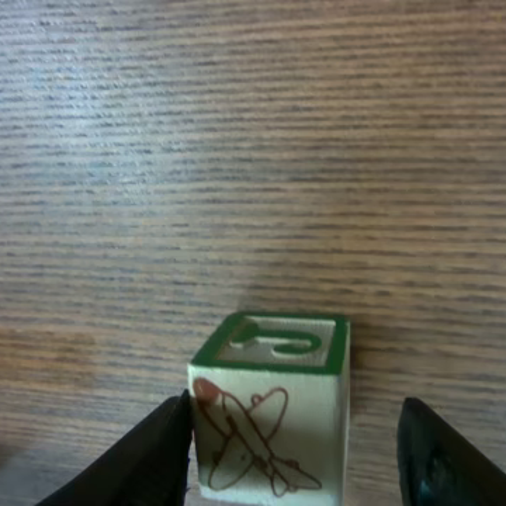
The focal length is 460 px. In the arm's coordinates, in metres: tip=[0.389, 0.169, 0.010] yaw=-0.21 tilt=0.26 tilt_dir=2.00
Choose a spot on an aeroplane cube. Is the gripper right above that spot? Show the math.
Aeroplane cube: pixel (269, 366)
Spot straight below the gripper: (294, 419)
Offset right in the image: about -0.004 m
Offset up in the image: about 0.014 m
Image right, in the arm's axes = (cos(yaw), sin(yaw)) = (cos(-0.21), sin(-0.21)) = (0.978, -0.208)
Image up, in the arm's axes = (-sin(yaw), cos(yaw)) = (0.208, 0.978)
Move = offset right * image right + offset up * image up = -0.004 * (0.978, -0.208) + 0.014 * (0.208, 0.978) = (-0.001, 0.015) m
Target = tip + move = (0.389, 0.169) + (-0.001, 0.015) = (0.388, 0.184) m
Length of the move = sqrt((-0.001)^2 + 0.015^2) = 0.015 m
Lined up (within 0.02 m)? 0.015 < 0.02, so yes
